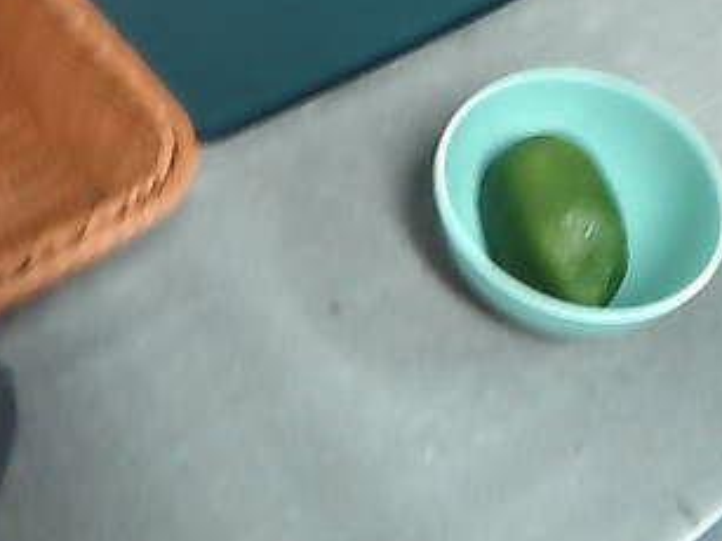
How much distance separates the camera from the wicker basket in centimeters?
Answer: around 46.3 cm
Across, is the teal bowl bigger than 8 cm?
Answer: yes
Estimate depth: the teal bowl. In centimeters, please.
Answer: around 47.0 cm
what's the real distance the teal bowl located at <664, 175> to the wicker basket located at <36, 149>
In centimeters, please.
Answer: around 27.4 cm
